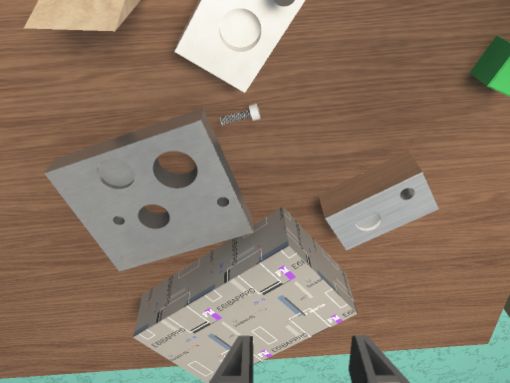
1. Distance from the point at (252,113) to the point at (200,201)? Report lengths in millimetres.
109
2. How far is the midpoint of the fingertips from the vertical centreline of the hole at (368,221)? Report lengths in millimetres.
210
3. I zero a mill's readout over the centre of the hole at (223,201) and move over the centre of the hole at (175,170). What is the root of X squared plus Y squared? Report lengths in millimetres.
61
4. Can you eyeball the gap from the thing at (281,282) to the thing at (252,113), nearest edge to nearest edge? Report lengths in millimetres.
116
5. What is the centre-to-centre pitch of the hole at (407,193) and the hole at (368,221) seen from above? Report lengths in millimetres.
48
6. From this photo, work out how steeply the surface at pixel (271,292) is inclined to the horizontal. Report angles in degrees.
0
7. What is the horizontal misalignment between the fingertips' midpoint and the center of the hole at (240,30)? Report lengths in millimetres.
23
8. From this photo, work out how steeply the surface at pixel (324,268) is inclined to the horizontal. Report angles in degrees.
90
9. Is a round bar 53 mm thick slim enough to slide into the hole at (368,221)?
No.
